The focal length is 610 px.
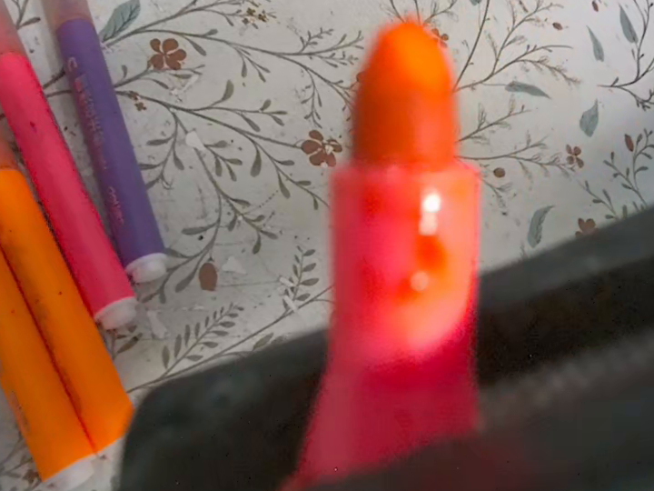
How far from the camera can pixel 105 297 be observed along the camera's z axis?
0.214m

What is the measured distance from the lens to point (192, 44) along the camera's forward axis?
27.5cm

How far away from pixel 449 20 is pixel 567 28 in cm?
9.8

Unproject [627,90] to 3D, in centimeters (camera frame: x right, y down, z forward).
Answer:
(20.1, -9.7, 39.3)

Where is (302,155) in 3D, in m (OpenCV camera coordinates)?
(-0.010, -0.038, 0.278)

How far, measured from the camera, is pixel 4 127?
230mm

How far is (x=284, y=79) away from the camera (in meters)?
0.288

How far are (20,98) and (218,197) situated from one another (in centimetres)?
7.6

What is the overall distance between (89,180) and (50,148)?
0.018 m

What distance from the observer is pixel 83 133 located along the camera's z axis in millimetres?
237

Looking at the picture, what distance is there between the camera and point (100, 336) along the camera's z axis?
212mm

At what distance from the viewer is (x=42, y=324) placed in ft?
0.675

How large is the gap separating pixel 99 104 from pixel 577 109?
27.3 centimetres

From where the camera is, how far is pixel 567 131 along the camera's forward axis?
1.166 ft

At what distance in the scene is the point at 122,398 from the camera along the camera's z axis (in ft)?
0.678

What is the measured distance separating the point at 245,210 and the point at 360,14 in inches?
5.04

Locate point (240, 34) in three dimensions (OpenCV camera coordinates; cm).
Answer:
(-3.9, -9.1, 28.7)

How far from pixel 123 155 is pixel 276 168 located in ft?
0.214
